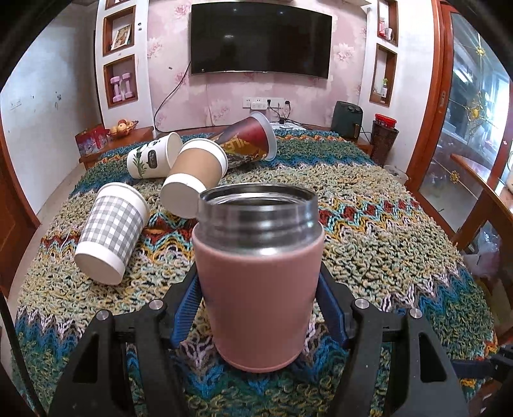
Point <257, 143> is 4.6 cm above the table.
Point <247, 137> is 5.5 cm above the table.
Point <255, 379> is 0.0 cm above the table.
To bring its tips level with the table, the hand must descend 4.3 cm.
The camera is 15.6 cm above the table.
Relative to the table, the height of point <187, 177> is 5.6 cm.
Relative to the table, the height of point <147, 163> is 3.7 cm.
